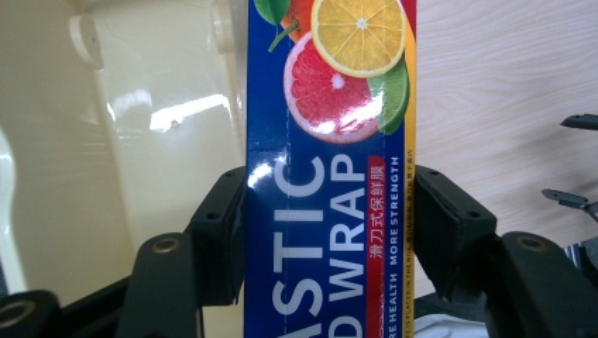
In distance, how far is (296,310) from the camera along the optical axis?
87 millimetres

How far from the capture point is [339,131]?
0.293ft

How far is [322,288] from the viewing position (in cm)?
8.8

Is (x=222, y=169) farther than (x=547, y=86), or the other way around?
(x=547, y=86)

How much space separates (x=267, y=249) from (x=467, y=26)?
0.443 metres

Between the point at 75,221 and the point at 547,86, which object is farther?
the point at 547,86

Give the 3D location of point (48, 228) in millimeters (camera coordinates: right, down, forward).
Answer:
(-177, 42, 214)

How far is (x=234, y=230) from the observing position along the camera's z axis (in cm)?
7.7

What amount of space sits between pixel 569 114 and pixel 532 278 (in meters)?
0.526

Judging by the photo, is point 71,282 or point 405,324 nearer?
point 405,324

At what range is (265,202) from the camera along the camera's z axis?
8.8cm

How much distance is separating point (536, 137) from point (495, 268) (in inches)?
18.62

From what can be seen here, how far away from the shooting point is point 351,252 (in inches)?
3.50

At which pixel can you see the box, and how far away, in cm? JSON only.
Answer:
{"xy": [329, 211], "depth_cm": 8.9}

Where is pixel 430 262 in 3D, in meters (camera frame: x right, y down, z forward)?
(0.036, 0.026, 0.084)

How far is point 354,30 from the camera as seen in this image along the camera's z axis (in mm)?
89

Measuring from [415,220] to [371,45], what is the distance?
0.176 feet

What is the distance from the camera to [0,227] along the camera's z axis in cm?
18.2
